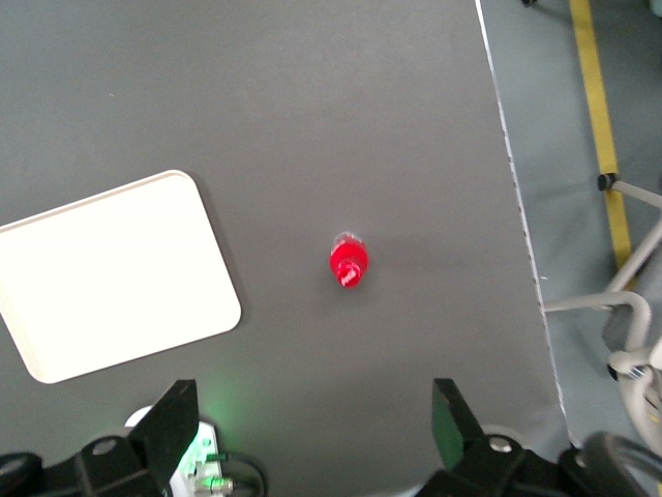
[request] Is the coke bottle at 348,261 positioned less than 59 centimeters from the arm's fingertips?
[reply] yes
